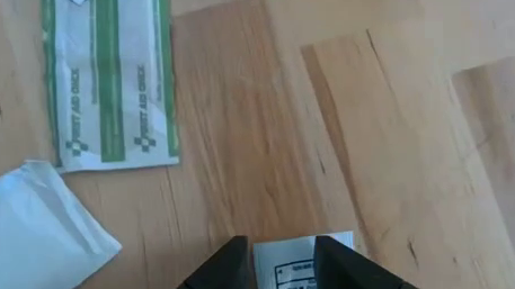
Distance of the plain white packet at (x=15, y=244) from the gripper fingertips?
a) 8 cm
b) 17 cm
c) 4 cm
a

